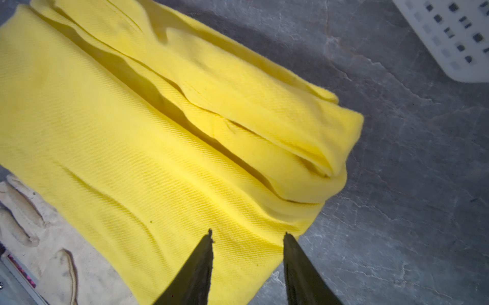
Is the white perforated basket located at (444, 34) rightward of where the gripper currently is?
yes
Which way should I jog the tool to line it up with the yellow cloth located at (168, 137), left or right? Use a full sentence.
The yellow cloth located at (168, 137) is positioned to the gripper's left.
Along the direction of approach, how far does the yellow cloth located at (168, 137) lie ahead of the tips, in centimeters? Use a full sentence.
The approach-axis offset between the TCP and the yellow cloth located at (168, 137) is 7.0cm.
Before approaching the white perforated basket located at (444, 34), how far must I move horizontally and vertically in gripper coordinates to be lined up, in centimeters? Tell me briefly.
It's 13.2cm right and 10.1cm up.
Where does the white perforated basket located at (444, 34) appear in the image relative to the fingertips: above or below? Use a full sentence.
In the image, the white perforated basket located at (444, 34) is above the fingertips.
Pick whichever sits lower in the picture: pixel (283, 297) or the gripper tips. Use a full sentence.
Pixel (283, 297) is lower in the picture.
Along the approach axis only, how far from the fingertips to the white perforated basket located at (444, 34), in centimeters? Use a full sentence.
For the fingertips to be even with the white perforated basket located at (444, 34), the arm must advance 7.3cm.
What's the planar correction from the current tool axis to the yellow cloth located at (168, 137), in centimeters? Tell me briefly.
Move 6.4cm left and 3.3cm up.
